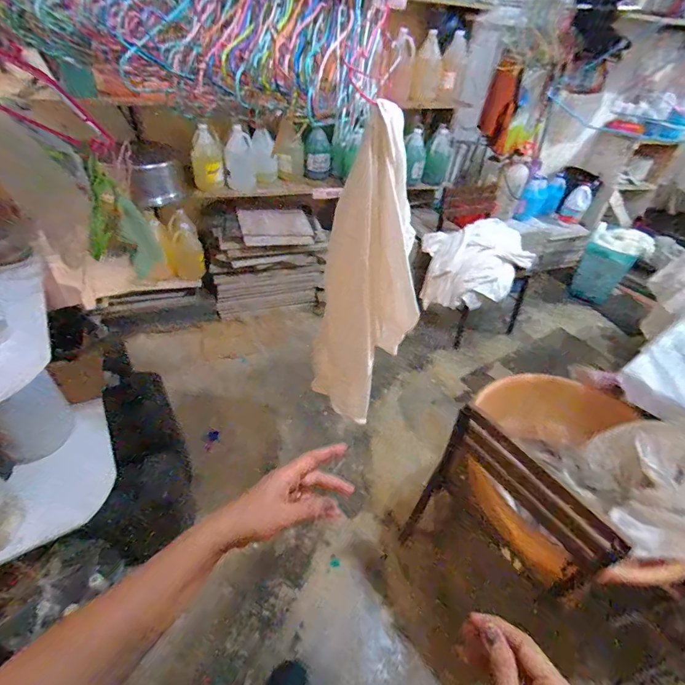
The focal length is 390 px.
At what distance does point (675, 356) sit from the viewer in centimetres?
116.8

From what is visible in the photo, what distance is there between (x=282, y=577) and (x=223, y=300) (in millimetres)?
1479

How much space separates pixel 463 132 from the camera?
94.44 inches

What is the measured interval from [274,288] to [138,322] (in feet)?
2.470

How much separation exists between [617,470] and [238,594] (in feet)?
4.007

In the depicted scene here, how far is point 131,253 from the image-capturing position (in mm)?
1911

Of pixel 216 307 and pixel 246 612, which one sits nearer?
pixel 246 612

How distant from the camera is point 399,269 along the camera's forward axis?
2.504 ft

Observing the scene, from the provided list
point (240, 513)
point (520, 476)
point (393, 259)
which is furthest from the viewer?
point (520, 476)

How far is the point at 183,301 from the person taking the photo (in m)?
2.197

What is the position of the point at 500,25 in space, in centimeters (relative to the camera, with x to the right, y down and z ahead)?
(83.9, -168.6, 206.8)

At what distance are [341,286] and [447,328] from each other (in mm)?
1528

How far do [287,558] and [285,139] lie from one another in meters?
1.950

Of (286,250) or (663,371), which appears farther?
(286,250)

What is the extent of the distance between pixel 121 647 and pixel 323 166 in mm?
2322

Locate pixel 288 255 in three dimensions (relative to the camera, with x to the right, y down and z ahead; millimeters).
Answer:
(-314, -508, 2269)

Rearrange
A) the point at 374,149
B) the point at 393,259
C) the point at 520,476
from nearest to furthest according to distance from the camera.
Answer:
the point at 374,149, the point at 393,259, the point at 520,476

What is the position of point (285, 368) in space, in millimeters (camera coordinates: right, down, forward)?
(-312, 142, 2113)

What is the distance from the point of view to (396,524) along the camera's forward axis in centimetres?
148.3

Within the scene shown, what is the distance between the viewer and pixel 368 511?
149.0 centimetres

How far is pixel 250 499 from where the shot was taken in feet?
1.411

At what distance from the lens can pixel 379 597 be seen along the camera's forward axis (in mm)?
1305

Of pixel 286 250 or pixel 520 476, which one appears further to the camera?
pixel 286 250
